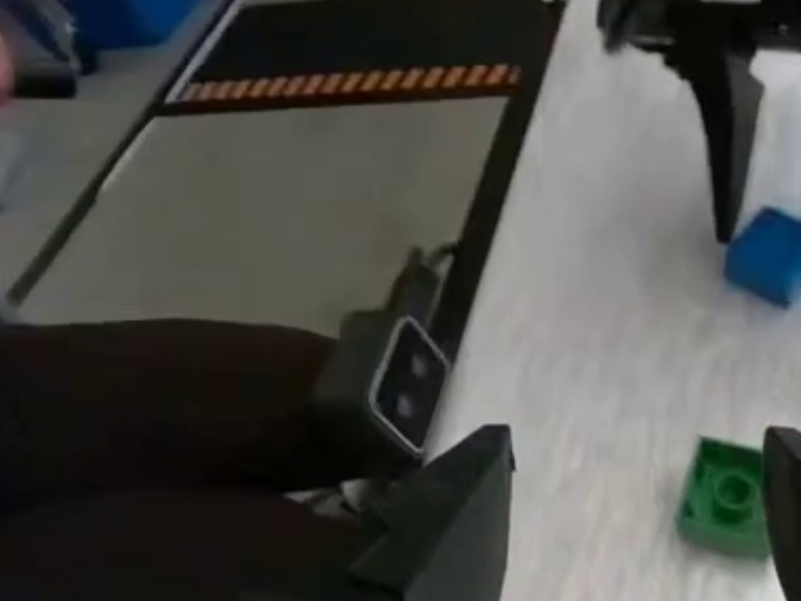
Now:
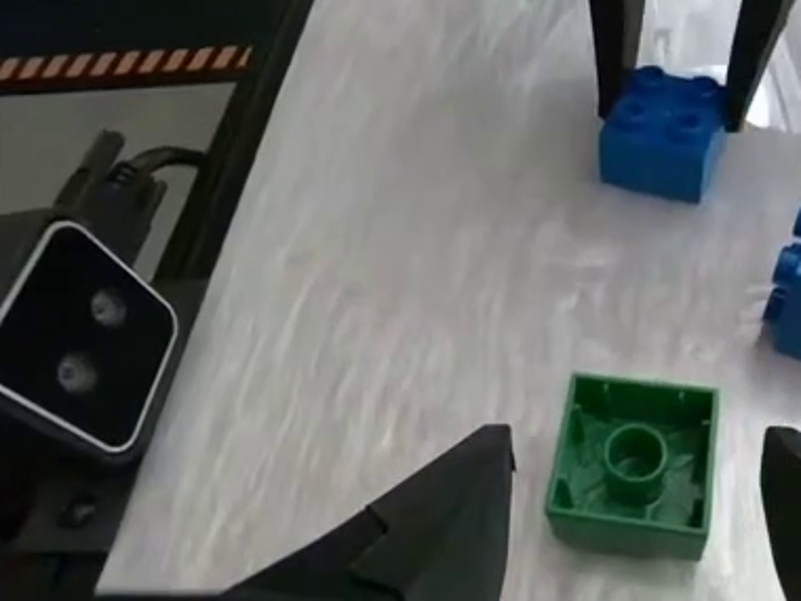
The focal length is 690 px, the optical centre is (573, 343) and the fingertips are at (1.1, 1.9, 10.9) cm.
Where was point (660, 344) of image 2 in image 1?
[763, 412]
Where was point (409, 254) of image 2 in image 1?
[593, 327]
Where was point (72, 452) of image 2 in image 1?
[401, 452]
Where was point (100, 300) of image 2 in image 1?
[414, 360]
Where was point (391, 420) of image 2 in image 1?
[579, 449]
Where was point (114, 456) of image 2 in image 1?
[418, 455]
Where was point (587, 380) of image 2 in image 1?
[707, 441]
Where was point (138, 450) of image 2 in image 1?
[426, 450]
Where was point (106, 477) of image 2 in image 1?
[408, 465]
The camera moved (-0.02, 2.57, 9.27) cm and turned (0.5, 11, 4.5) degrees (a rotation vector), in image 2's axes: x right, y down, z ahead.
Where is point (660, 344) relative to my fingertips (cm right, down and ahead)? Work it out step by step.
In image 1: (763, 412)
Lens distortion: small
Without the rotation = (763, 412) rotated by (-0.5, -11, -4.5) degrees = (631, 406)
Shift in y = 406 - 344 = 62 px
Pixels from centre = 406 - 343 = 63 px
Depth = (focal length × move down - pixels from centre × move ahead) / shift = (690 × 2.57 - 63 × 9.27) / 62 = (1773.3 - 584.01) / 62 = 1189.29 / 62 = 19.2 cm
Right of the camera = (x - centre x) × depth / focal length = (660 - 573) × 19.2 / 690 = 2.4 cm
Down from the camera = (y - centre y) × depth / focal length = (344 - 343) × 19.2 / 690 = 0.0 cm
From the fingertips = (right, down, depth) - fingertips = (2.4, 0.0, 19.2) - (1.1, 1.9, 10.9) = (1.3, -1.9, 8.3) cm
Would closing now pinch that exact spot? no
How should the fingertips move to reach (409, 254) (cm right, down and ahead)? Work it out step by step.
In image 1: (593, 327)
Lens distortion: small
Without the rotation = (593, 327) rotated by (-0.5, -11, -4.5) degrees = (459, 337)
Shift in y = 337 - 254 = 83 px
Pixels from centre = 337 - 343 = -6 px
Depth = (focal length × move down - pixels from centre × move ahead) / shift = (690 × 2.57 - (-6) × 9.27) / 83 = (1773.3 - (-55.62)) / 83 = 1828.92 / 83 = 22.0 cm
Right of the camera = (x - centre x) × depth / focal length = (409 - 573) × 22.0 / 690 = -5.2 cm
Down from the camera = (y - centre y) × depth / focal length = (254 - 343) × 22.0 / 690 = -2.8 cm
From the fingertips = (right, down, depth) - fingertips = (-5.2, -2.8, 22.0) - (1.1, 1.9, 10.9) = (-6.3, -4.7, 11.1) cm
Would closing now pinch that exact spot? no
